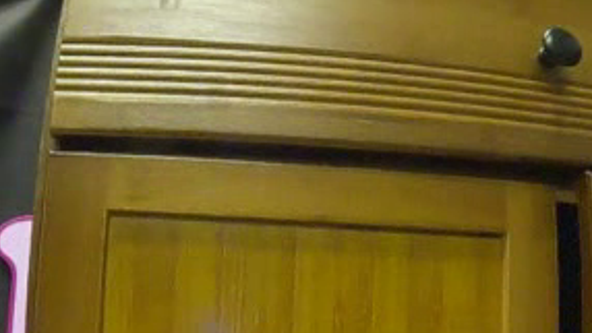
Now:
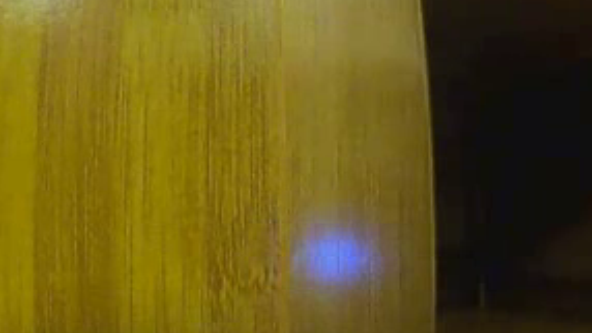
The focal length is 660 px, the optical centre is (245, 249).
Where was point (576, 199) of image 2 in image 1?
out of view
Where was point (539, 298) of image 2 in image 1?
out of view
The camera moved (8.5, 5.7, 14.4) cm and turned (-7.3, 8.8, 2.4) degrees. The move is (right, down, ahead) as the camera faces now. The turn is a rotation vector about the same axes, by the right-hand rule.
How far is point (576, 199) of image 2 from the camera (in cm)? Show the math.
Match in image 1: out of view, so can't triangulate
Estimated depth ≈ 45.7 cm
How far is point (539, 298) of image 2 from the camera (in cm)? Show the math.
Match in image 1: out of view, so can't triangulate
Estimated depth ≈ 50.7 cm
